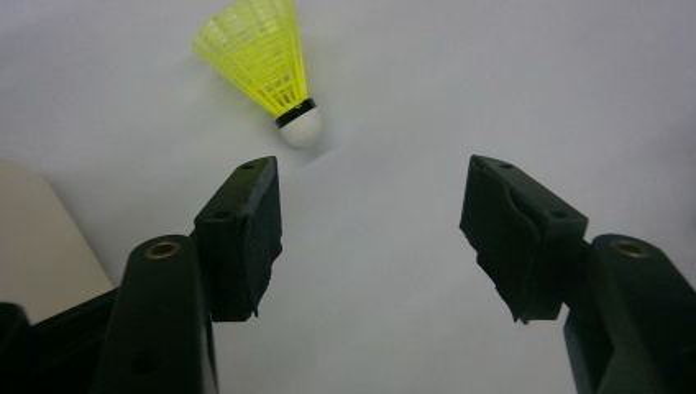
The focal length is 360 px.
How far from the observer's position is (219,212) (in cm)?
7.9

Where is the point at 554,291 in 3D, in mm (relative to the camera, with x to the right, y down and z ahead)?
(46, 21, 78)

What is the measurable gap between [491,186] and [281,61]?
5.68 inches

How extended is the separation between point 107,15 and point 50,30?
35 mm

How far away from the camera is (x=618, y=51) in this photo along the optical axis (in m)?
0.268

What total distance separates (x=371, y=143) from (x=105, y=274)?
0.171 metres

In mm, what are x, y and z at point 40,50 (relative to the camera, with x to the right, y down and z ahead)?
(-192, -92, 220)

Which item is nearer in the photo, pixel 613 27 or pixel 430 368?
pixel 430 368

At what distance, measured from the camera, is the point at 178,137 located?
0.220 metres

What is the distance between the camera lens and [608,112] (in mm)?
258

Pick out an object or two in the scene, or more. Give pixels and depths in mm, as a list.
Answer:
- shuttlecock (265, 63): 191 mm

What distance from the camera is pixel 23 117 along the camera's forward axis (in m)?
0.212

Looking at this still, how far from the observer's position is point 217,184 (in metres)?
0.218

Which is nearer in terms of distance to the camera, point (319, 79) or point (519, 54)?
point (319, 79)

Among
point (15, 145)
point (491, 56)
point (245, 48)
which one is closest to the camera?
point (245, 48)

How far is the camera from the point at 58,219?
0.595 feet

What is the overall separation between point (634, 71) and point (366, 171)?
0.222 meters

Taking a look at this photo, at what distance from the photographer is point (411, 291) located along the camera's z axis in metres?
0.220
